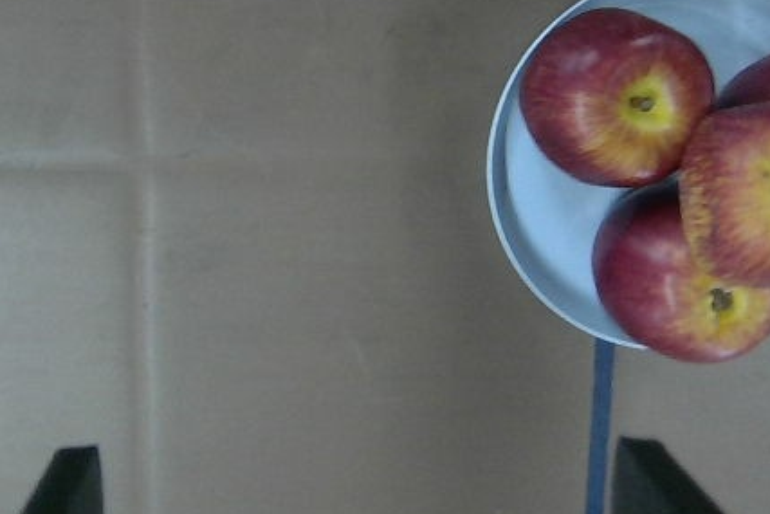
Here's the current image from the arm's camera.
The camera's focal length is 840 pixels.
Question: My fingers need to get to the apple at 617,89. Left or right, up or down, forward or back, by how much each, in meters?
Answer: Right by 0.117 m; up by 0.069 m; forward by 0.182 m

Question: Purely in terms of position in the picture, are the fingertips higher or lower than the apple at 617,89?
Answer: Lower

